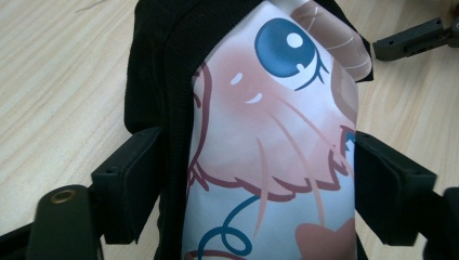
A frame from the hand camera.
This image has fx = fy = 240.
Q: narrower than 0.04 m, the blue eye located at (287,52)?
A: yes
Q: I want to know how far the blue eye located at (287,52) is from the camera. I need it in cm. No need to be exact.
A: 7
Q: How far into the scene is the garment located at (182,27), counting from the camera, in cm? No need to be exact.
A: 7
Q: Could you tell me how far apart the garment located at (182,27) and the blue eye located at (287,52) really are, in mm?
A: 34
